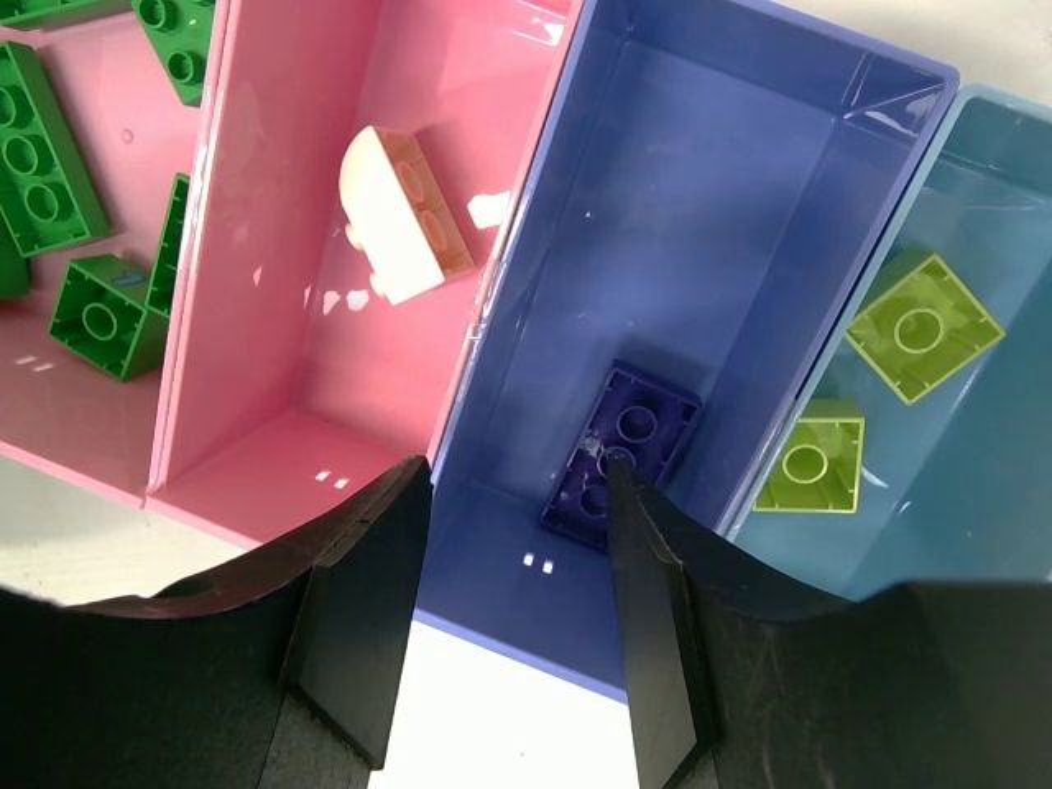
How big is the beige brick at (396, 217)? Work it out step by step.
True size ≈ 4.7 cm
Edge pixels: (357, 133), (429, 288)
Size in the image = √((429 − 357)² + (288 − 133)²) = 171 px
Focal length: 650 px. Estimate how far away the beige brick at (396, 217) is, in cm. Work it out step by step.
Depth = focal length × true size ÷ size in the image = 650 × 4.7 ÷ 171 = 17.9 cm
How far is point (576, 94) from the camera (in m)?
0.145
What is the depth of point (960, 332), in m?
0.178
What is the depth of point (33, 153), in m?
0.215
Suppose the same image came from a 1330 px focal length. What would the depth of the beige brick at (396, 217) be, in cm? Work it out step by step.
Depth = focal length × true size ÷ size in the image = 1330 × 4.7 ÷ 171 = 36.6 cm
